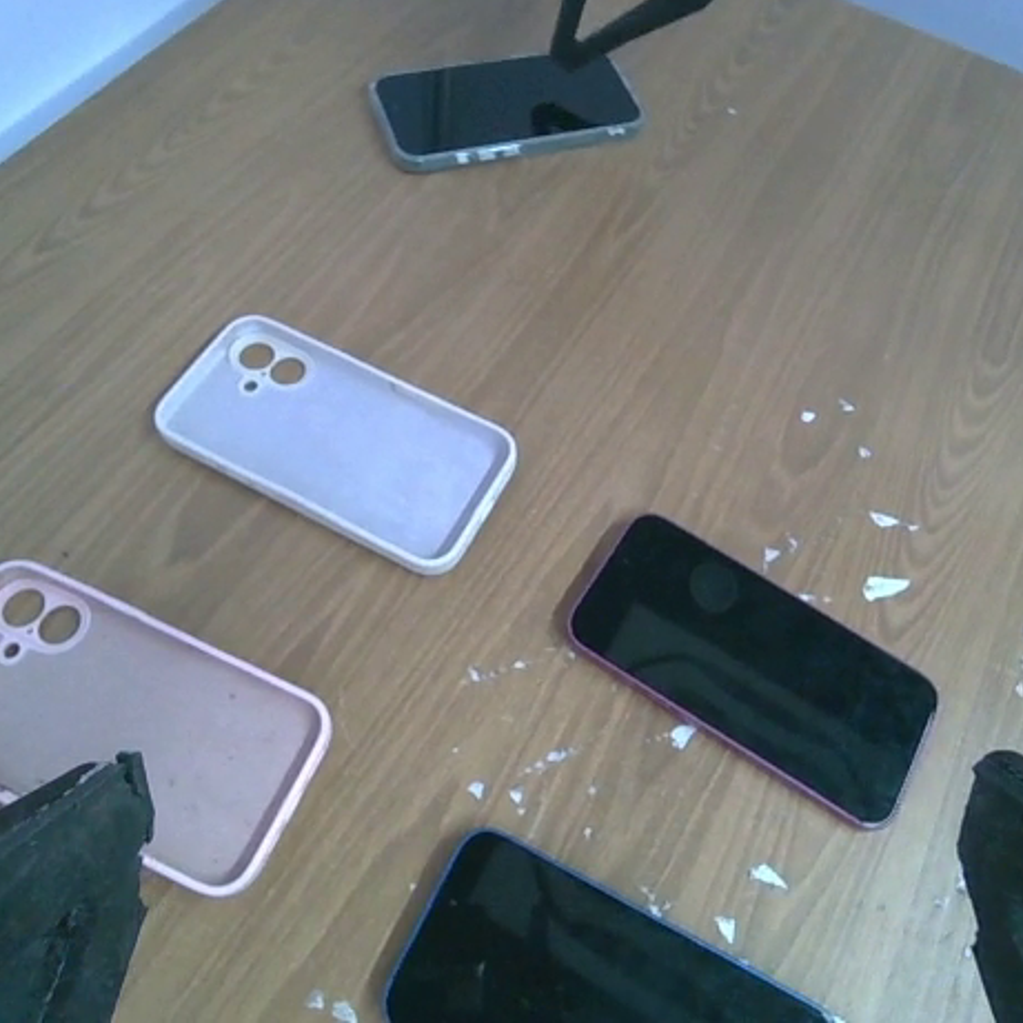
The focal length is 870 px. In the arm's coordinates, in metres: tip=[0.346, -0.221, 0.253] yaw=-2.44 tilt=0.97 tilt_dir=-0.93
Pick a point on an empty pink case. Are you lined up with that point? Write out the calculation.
Empty pink case: pixel (105, 724)
Going straight down, the gripper lands at: (488, 941)
Gap right in the image ≈ -0.143 m
Gap up in the image ≈ 0.072 m
Image right, in the arm's axes = (cos(yaw), sin(yaw)) = (cos(-2.44), sin(-2.44)) = (-0.764, -0.645)
Image up, in the arm's axes = (-sin(yaw), cos(yaw)) = (0.645, -0.764)
Move = gap right × image right + gap up × image up = -0.143 × (-0.764, -0.645) + 0.072 × (0.645, -0.764) = (0.156, 0.037) m
Goal = tip + move = (0.346, -0.221) + (0.156, 0.037) = (0.502, -0.184) m
Length of the move = √(0.156² + 0.037²) = 0.160 m
Lined up (within 0.02 m)? 0.160 ≥ 0.02, so no
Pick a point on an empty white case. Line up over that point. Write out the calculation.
Empty white case: pixel (333, 442)
Going straight down, the gripper lands at: (488, 941)
Gap right in the image ≈ -0.073 m
Gap up in the image ≈ 0.200 m
Image right, in the arm's axes = (cos(yaw), sin(yaw)) = (cos(-2.44), sin(-2.44)) = (-0.764, -0.645)
Image up, in the arm's axes = (-sin(yaw), cos(yaw)) = (0.645, -0.764)
Move = gap right × image right + gap up × image up = -0.073 × (-0.764, -0.645) + 0.200 × (0.645, -0.764) = (0.185, -0.106) m
Goal = tip + move = (0.346, -0.221) + (0.185, -0.106) = (0.531, -0.327) m
Length of the move = √(0.185² + (-0.106)²) = 0.213 m
Lined up before the move (within 0.02 m)? 0.213 ≥ 0.02, so no
